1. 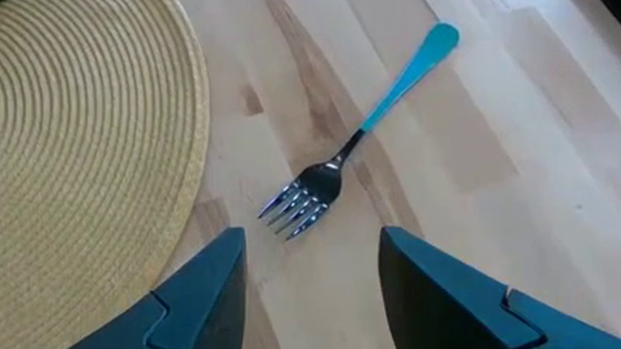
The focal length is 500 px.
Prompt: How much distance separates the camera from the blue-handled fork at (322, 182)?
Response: 29.5 cm

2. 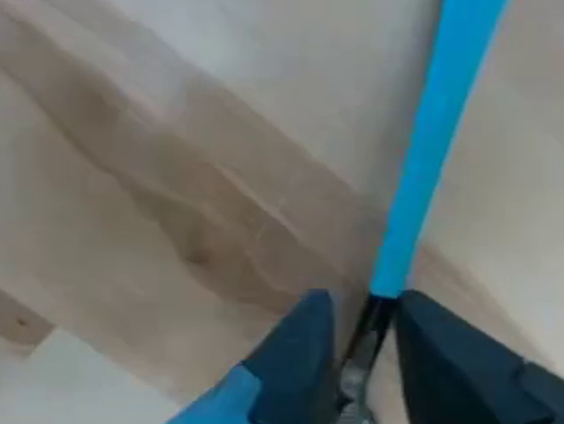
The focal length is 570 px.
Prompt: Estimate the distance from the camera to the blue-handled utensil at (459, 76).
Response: 10.1 cm

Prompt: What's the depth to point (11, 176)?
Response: 10.2 cm

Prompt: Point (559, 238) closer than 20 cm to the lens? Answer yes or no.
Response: yes

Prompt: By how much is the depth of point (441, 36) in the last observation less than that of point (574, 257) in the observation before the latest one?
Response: 20.5 cm

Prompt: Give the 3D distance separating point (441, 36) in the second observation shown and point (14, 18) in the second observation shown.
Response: 7.0 cm

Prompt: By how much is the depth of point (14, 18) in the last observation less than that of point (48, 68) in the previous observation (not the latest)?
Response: 21.0 cm

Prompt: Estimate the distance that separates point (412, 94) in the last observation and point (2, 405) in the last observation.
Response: 10.1 cm

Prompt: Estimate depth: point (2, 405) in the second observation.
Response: 11.8 cm

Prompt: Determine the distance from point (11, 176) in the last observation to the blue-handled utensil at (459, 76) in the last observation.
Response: 8.1 cm

